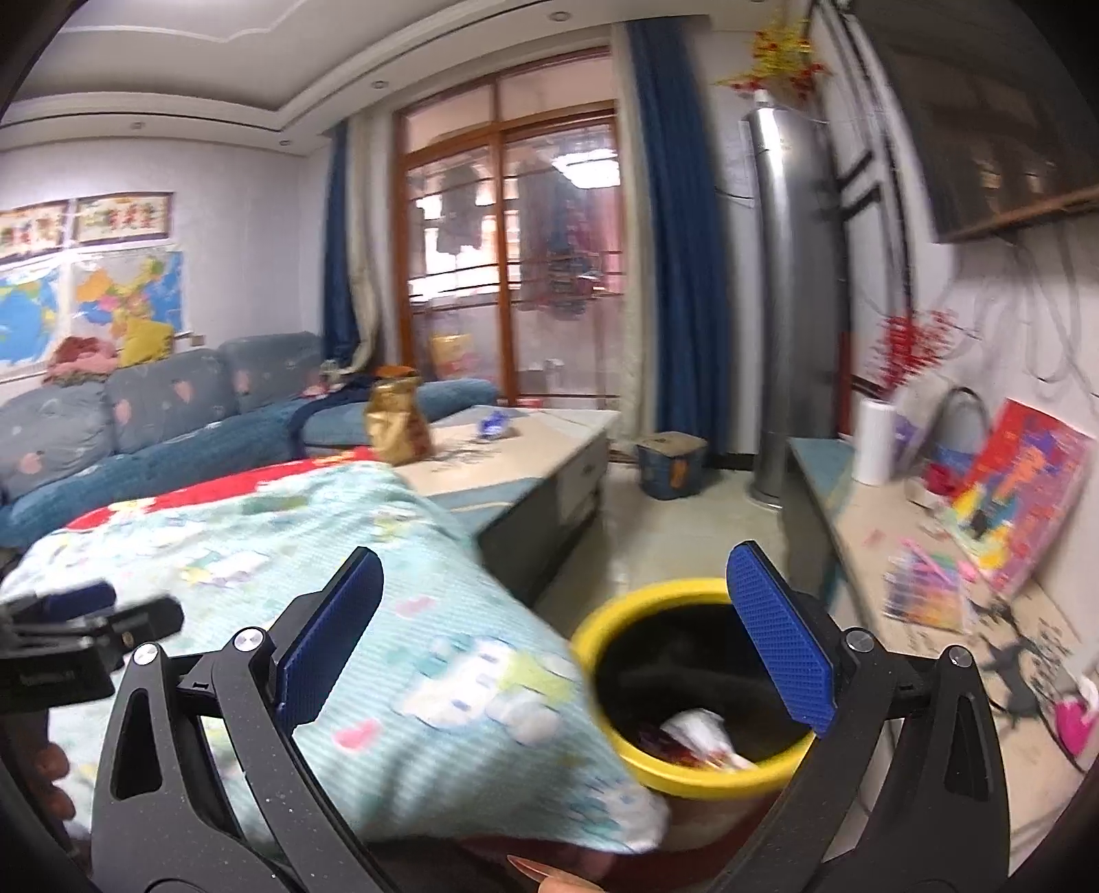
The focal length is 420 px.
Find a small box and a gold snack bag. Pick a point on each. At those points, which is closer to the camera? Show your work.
Small box: at (670, 464), depth ≈ 183.0 cm
Gold snack bag: at (397, 420), depth ≈ 119.2 cm
Depths: 119.2 < 183.0
Answer: gold snack bag
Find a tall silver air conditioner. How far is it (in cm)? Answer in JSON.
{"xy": [790, 303], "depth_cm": 147.4}
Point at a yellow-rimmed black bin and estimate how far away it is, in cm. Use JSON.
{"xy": [660, 598], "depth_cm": 43.9}
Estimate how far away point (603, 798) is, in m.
0.218
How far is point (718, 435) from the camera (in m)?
2.080
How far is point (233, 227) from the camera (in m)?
2.372
